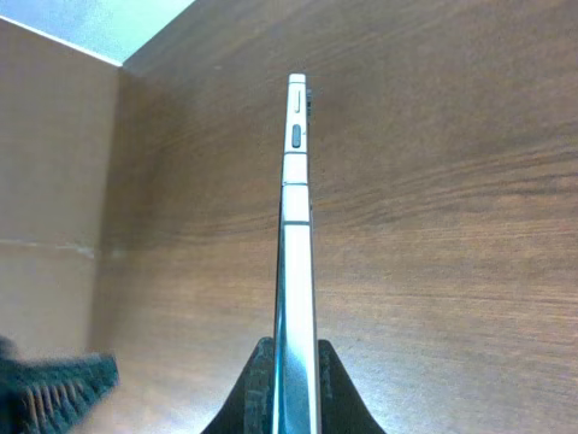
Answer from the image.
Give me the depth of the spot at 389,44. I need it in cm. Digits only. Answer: 37
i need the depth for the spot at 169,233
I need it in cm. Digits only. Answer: 60
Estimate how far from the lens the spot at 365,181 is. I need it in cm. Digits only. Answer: 36
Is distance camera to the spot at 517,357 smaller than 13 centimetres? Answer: No.
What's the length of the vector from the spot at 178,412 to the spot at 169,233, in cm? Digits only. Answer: 25
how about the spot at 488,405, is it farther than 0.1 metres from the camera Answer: Yes.
